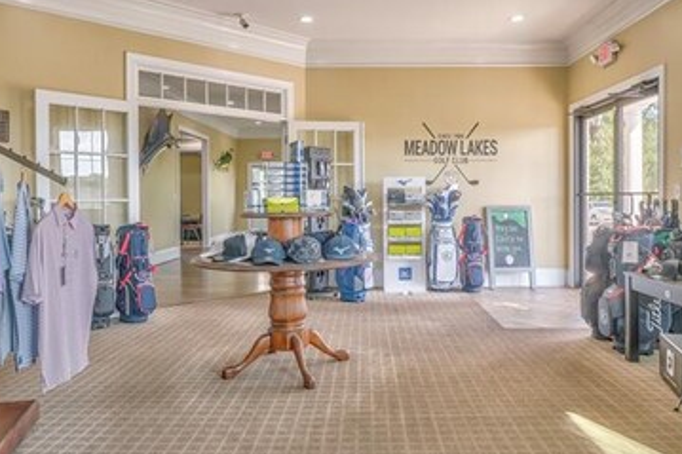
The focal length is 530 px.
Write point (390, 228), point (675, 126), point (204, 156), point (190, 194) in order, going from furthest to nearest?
point (190, 194)
point (204, 156)
point (390, 228)
point (675, 126)

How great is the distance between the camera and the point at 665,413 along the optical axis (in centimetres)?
289

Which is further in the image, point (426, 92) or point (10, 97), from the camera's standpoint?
point (426, 92)

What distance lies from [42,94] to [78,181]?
0.87 meters

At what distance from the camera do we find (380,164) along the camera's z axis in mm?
7113

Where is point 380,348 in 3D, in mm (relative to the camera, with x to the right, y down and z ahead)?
(328, 960, 4230)

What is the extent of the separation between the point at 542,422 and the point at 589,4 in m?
4.57

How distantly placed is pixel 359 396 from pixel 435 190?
4.14 meters

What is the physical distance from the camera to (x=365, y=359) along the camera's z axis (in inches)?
155

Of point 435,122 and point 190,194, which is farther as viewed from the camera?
point 190,194

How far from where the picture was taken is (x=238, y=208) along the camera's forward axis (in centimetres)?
1349

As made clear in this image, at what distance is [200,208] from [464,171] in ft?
24.5

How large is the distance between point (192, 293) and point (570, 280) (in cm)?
496

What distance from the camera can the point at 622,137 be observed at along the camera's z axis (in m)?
5.82

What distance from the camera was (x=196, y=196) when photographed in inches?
499

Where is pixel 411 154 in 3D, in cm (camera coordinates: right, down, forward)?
(97, -99, 708)

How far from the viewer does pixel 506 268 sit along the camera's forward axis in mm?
6855

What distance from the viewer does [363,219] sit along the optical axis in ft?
21.6

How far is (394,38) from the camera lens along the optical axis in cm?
676

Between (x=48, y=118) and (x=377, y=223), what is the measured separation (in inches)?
157

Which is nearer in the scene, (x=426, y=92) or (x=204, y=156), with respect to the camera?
(x=426, y=92)

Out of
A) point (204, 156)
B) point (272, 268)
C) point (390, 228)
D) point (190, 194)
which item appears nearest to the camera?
point (272, 268)

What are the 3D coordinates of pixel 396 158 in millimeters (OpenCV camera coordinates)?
(764, -942, 7100)
